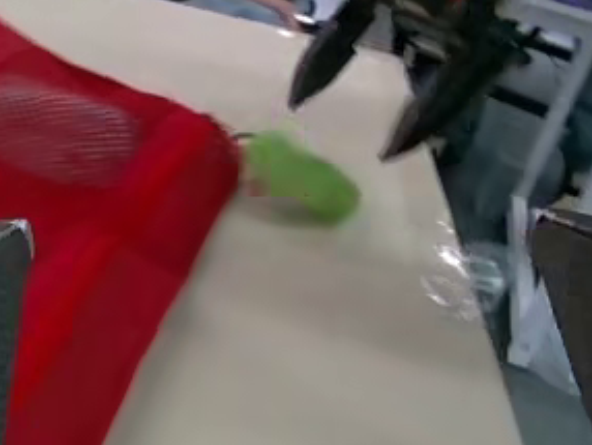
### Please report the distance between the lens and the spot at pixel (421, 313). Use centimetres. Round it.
It's 39 centimetres away.

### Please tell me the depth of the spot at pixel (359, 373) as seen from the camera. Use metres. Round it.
Looks like 0.34 metres.

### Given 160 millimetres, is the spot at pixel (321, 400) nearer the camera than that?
nope

